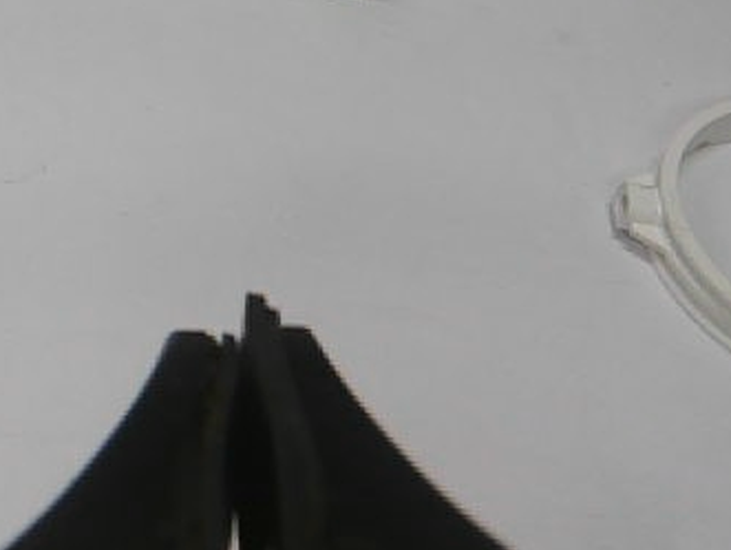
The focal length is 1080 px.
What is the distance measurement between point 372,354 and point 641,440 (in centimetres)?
9.1

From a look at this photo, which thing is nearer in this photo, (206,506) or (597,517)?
(206,506)

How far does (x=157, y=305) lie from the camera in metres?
0.36

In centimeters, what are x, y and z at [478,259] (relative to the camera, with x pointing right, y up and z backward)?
(4.0, 0.6, -40.2)

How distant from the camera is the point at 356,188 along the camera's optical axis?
407 millimetres

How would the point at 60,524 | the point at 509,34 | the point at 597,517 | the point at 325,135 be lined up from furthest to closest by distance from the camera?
the point at 509,34 > the point at 325,135 > the point at 597,517 > the point at 60,524

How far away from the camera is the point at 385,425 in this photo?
1.175ft

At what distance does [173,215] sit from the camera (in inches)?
15.03

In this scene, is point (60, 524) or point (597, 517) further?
point (597, 517)

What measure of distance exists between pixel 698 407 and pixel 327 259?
133 mm

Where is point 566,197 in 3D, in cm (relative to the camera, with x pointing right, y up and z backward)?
(7.6, 3.0, -42.7)

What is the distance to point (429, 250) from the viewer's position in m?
0.40

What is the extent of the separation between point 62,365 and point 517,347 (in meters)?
0.15

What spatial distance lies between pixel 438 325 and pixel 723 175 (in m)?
0.15

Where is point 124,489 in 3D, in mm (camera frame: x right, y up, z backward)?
(-19, -17, -87)

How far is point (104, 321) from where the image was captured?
0.35m

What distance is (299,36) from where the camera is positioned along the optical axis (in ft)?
1.46

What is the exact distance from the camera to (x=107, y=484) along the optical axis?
0.09 m

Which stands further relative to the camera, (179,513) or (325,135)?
(325,135)

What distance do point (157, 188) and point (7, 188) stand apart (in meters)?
0.05

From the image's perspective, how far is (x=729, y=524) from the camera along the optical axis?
367 mm

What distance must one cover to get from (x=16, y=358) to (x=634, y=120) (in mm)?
267

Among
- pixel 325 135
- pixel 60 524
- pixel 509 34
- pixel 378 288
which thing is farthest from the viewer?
pixel 509 34
